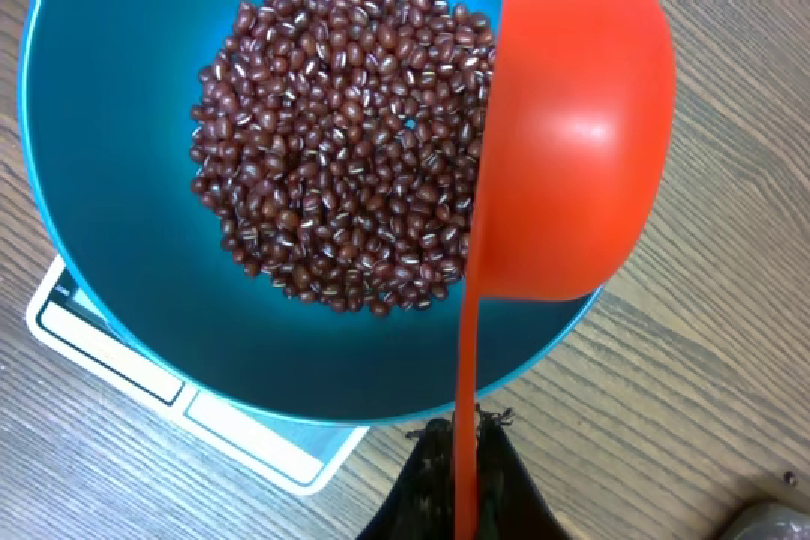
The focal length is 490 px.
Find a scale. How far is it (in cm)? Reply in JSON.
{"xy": [291, 450], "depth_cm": 22.4}
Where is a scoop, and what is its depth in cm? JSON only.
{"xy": [581, 92], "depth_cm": 9.5}
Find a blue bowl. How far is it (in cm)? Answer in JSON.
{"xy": [305, 362], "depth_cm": 15.9}
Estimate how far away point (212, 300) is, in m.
0.157
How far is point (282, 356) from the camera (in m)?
0.156
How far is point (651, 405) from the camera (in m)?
0.257
